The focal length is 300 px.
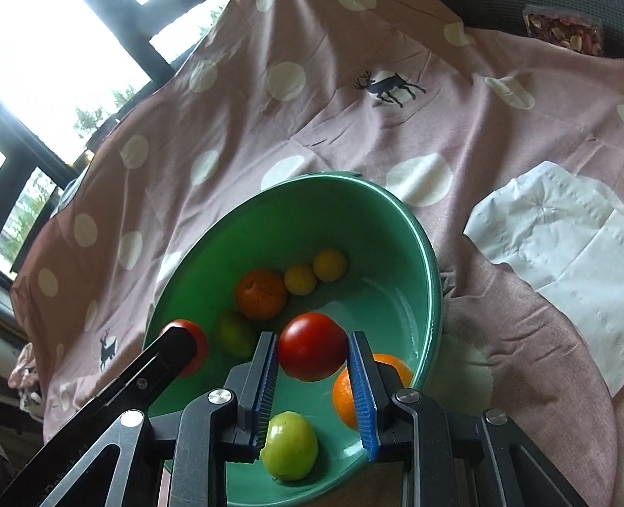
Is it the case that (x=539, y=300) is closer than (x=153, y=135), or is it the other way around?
(x=539, y=300)

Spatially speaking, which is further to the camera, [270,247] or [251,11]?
[251,11]

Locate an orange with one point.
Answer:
[346, 397]

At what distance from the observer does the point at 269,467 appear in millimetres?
138

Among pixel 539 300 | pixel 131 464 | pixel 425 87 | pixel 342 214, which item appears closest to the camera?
pixel 131 464

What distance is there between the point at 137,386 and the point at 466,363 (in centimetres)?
16.1

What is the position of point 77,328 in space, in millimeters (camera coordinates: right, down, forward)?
(-525, 162, 504)

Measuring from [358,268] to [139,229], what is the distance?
431 mm

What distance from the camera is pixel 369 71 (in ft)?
1.238

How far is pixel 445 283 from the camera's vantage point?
0.580ft

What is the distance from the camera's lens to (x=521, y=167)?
206 millimetres

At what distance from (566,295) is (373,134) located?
259 millimetres

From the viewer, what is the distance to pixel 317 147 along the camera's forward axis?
363 mm

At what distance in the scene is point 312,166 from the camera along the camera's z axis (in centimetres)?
33.1

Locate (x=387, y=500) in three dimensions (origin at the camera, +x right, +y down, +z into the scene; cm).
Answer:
(4.1, 13.4, 11.8)

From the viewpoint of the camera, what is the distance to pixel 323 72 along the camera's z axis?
15.60 inches

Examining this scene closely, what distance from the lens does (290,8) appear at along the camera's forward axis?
37.4 centimetres

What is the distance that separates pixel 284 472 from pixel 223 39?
25.01 inches
